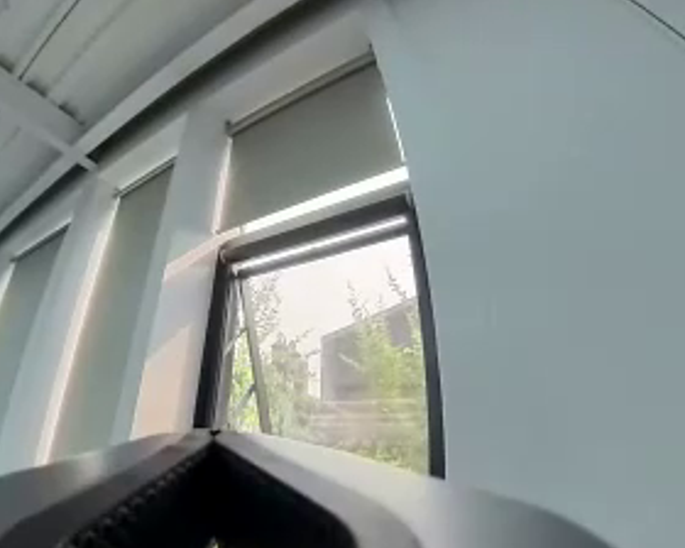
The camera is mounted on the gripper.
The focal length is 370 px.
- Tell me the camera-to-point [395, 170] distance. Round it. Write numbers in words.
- one hundred eleven centimetres
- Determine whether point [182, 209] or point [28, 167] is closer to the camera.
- point [182, 209]
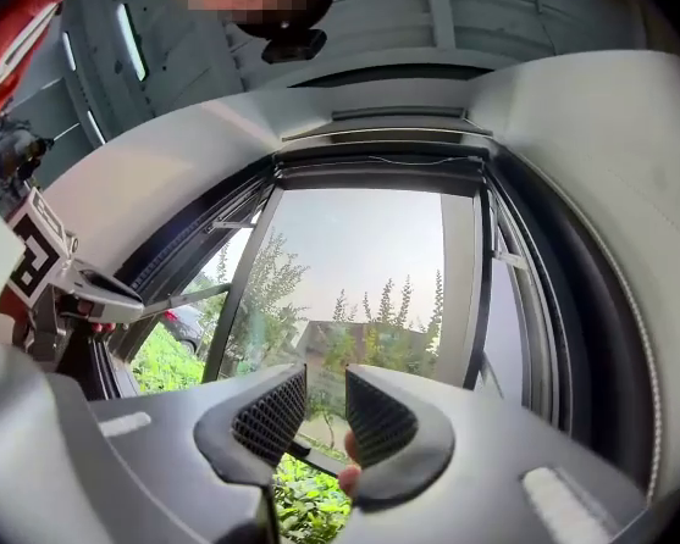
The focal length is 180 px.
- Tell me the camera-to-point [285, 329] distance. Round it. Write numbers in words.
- forty-nine centimetres
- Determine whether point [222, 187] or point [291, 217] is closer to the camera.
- point [222, 187]
